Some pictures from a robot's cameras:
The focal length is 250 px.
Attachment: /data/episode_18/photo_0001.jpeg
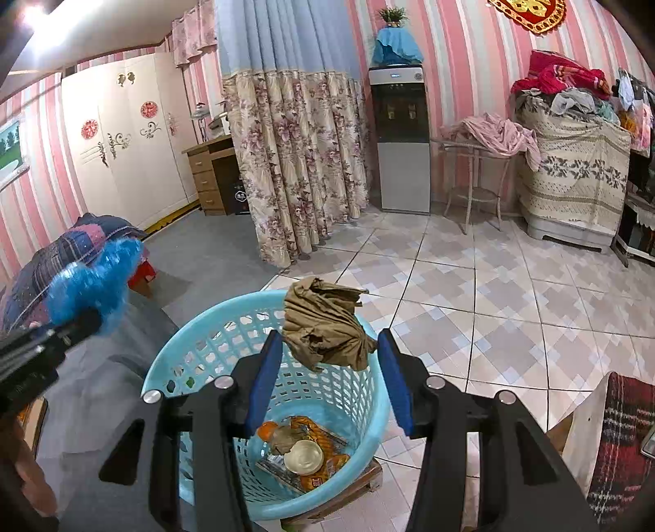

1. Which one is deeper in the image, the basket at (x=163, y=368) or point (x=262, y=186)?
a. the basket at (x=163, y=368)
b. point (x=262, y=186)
b
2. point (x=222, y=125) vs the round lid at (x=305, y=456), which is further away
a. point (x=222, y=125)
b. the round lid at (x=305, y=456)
a
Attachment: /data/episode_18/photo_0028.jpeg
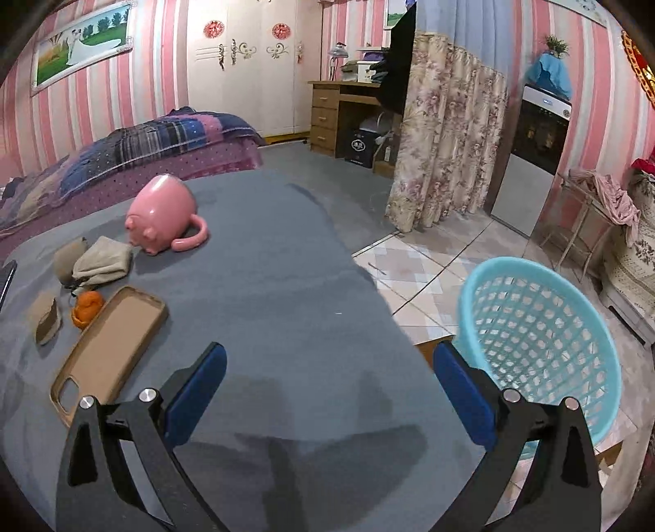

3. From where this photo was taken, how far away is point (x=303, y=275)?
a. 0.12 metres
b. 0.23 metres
b
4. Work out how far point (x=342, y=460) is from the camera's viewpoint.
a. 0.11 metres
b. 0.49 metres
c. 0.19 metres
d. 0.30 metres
a
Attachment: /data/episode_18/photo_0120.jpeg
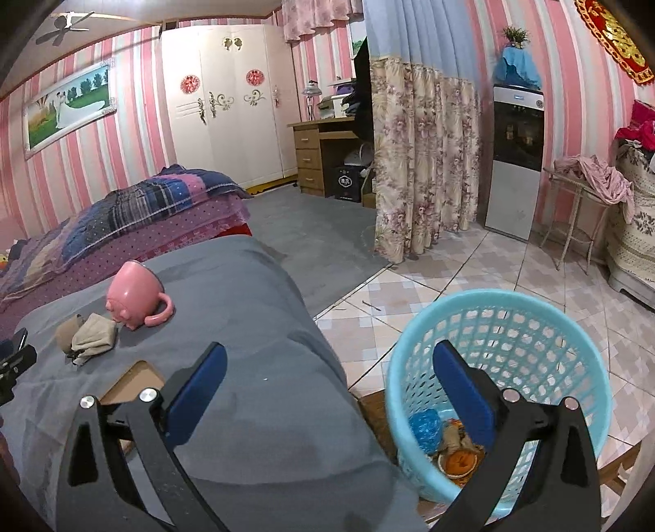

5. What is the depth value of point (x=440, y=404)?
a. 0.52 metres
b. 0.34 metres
b
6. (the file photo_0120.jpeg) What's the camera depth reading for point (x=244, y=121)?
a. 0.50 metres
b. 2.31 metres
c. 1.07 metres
b
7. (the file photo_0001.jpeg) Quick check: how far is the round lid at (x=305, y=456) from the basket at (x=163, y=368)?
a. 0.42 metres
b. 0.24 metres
b
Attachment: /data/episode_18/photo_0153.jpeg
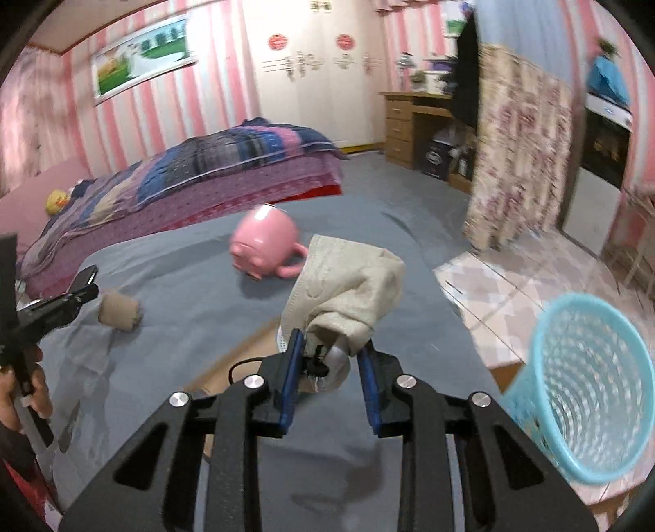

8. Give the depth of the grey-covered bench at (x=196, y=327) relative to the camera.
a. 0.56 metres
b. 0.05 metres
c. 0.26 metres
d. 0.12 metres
c
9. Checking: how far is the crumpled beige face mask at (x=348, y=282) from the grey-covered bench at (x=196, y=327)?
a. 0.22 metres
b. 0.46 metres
a
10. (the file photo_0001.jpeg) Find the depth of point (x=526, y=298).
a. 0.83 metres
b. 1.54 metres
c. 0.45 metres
a
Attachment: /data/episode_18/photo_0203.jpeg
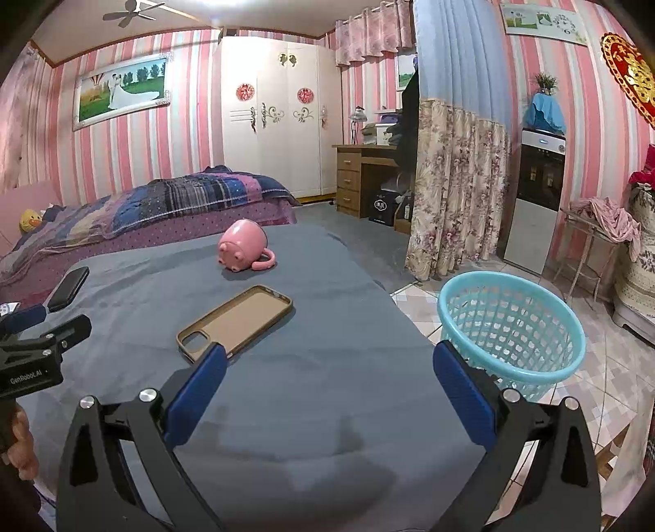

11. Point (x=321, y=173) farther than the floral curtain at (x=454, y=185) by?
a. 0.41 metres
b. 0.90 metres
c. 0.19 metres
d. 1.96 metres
d
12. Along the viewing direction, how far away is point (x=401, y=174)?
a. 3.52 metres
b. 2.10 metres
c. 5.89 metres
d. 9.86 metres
b
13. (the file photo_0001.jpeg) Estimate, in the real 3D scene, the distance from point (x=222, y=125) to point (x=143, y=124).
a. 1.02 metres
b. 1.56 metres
a
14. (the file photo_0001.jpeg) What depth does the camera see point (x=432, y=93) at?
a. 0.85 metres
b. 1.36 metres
b
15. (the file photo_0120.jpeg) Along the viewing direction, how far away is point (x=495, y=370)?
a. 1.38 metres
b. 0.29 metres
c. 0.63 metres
b
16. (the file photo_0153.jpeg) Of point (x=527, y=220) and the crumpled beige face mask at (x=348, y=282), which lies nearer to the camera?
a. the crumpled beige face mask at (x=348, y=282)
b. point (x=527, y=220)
a
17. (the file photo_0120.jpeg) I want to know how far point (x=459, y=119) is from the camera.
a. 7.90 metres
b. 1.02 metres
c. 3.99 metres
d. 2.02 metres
b
